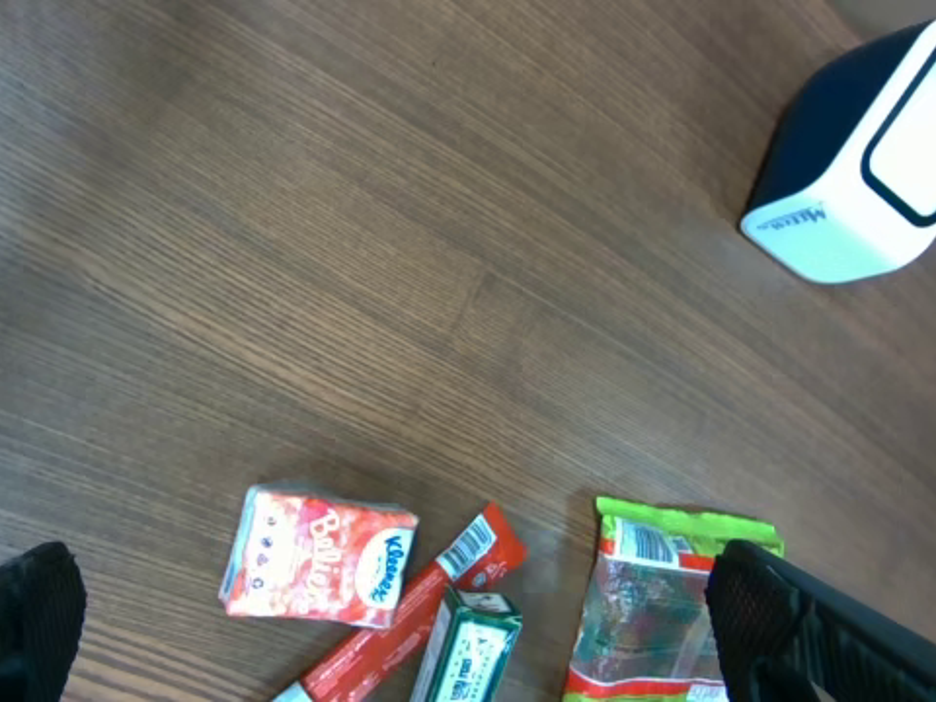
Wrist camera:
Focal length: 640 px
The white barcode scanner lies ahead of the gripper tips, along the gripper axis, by 272 millimeters.
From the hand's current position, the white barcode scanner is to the right.
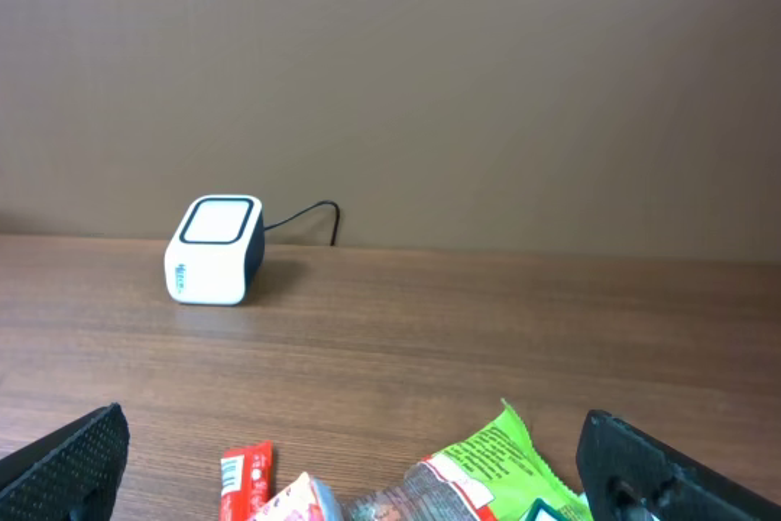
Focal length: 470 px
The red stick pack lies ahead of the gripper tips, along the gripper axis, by 151 millimeters.
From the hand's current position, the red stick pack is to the left.
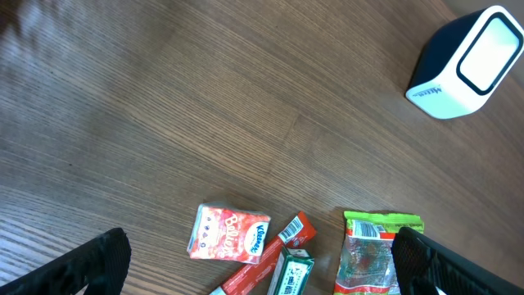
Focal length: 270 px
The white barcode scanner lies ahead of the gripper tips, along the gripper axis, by 272 millimeters.
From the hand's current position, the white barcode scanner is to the right.
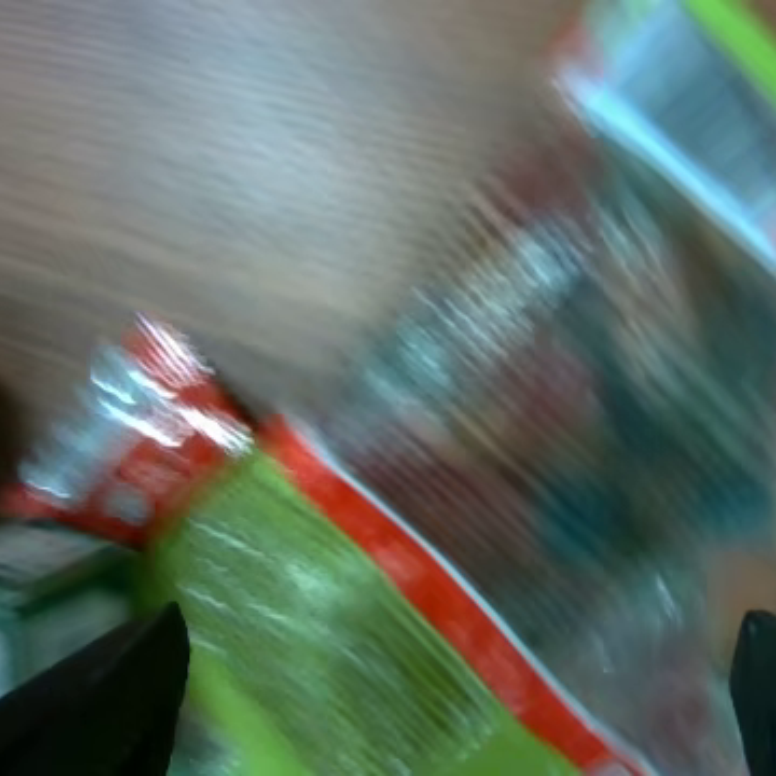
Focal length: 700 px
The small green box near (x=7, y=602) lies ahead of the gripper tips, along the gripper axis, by 15 millimeters.
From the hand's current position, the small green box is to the left.
